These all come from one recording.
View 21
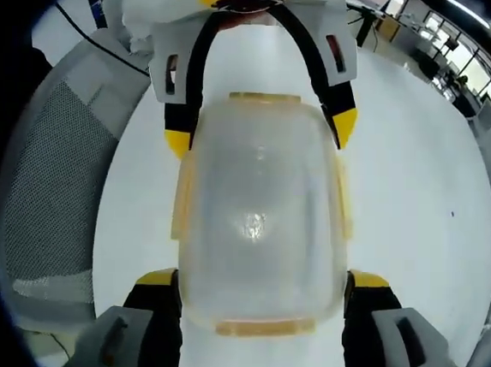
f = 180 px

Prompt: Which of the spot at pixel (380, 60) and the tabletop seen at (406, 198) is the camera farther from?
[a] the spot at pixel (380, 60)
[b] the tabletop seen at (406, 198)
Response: a

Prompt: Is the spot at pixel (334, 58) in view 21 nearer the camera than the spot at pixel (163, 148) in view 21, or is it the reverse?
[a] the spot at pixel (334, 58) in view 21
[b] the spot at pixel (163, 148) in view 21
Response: a

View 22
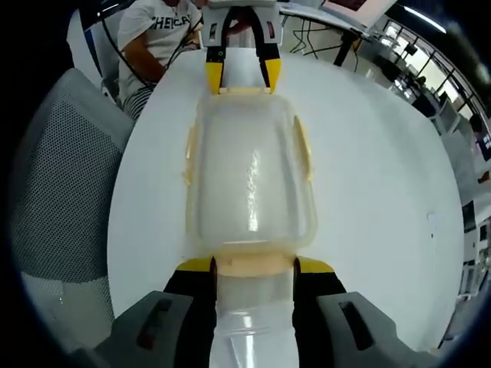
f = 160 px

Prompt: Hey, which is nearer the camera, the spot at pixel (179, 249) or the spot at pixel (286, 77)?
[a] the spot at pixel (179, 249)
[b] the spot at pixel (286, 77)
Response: a

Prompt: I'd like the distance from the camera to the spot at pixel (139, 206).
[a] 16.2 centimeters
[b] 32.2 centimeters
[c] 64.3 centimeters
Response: a

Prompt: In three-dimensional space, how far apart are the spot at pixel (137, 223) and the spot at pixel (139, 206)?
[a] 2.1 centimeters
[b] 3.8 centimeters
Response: a

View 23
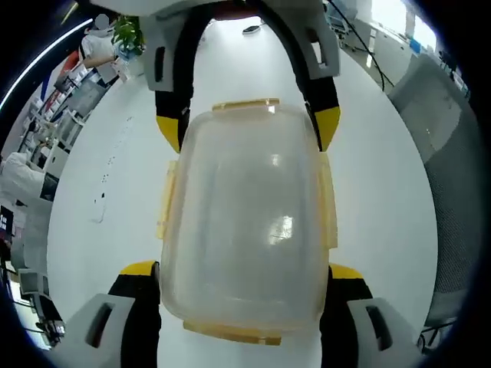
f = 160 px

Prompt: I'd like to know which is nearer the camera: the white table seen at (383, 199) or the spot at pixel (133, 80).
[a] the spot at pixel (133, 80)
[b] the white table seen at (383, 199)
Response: b

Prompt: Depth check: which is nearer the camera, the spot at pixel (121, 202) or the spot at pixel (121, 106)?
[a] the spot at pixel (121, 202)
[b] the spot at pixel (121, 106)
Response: a

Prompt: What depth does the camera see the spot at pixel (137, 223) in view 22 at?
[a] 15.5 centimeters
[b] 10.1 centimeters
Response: a

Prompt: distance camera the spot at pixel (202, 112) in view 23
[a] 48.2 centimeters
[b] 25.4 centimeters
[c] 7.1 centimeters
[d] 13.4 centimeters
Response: b

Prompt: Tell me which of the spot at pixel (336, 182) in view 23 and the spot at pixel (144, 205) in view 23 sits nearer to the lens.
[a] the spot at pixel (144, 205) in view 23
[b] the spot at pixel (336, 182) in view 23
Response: b

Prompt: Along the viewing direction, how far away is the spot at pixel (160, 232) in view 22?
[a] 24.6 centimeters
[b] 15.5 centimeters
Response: b

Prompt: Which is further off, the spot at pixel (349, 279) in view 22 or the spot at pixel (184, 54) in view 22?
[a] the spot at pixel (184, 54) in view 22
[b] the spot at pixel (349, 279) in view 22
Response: a

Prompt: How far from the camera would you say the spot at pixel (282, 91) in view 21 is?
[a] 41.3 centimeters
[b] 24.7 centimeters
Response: b

